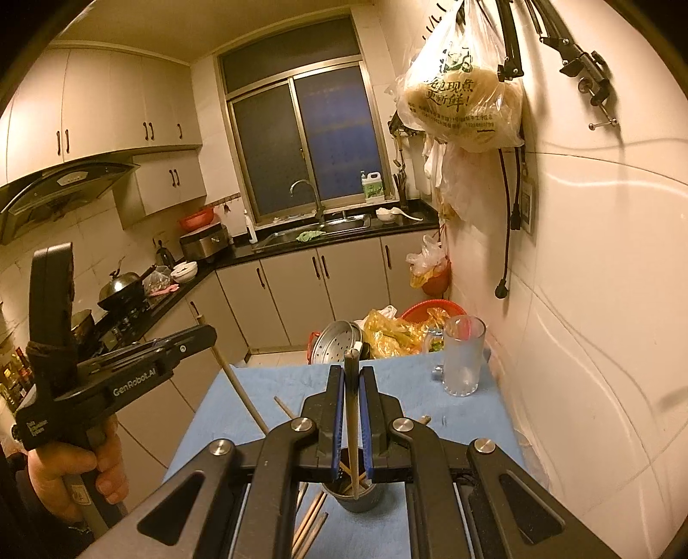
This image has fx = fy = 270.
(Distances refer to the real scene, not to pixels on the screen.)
distance point 232,174 and point 301,436
2202 millimeters

How much larger is the depth of point 533,259 than that of point 301,436?
382 millimeters

distance camera point 311,311
1699 millimeters

Guess how far point 232,174 is from the lens.
1774 millimeters

how far apart point 533,259 and point 156,262
2122 millimeters

quick q: point 156,262 under 1000 millimeters from the cam? Write 1 for yes and 0 for no.
0

Can you measure point 311,311 to point 474,94?
1519 millimeters

Does point 450,183 fall at a range of less than 330 millimeters from the camera? Write 1 for yes and 0 for no.
0

